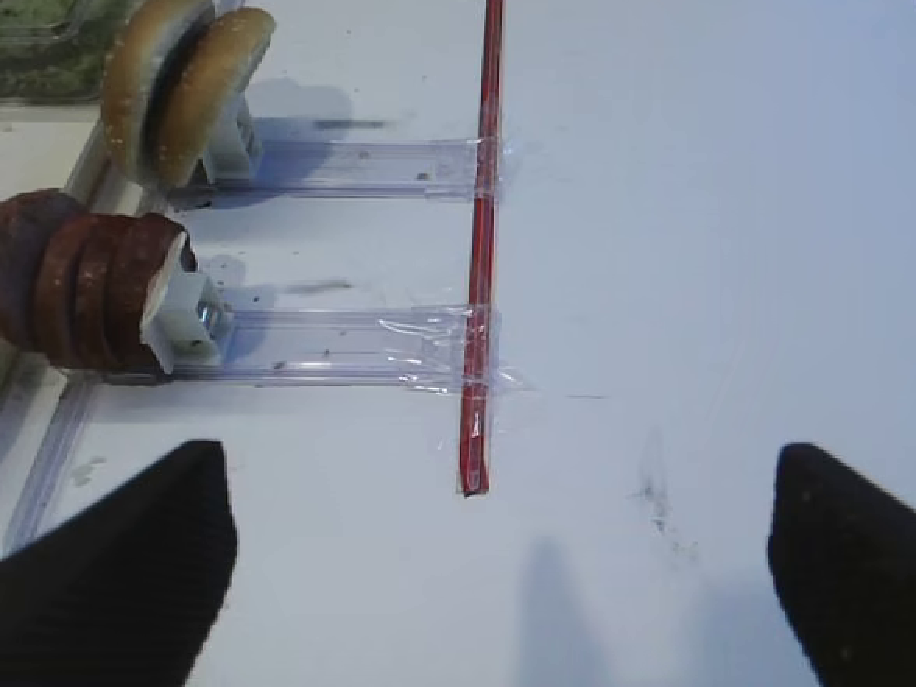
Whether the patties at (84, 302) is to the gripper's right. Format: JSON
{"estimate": false}
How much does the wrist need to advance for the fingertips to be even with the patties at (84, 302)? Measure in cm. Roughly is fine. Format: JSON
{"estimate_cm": 16}
